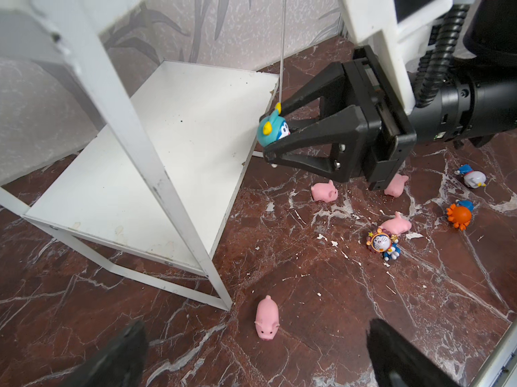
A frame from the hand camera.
Q: How long is a straight line from the fingertips to the star-ringed figurine at pixel (383, 242)? In m, please.
A: 0.321
Q: How long is a straight line from the fingertips to the pink pig? In m, please.
A: 0.227
Q: How long is a straight line from the fingertips to the orange figurine at pixel (459, 215)? In m, please.
A: 0.435
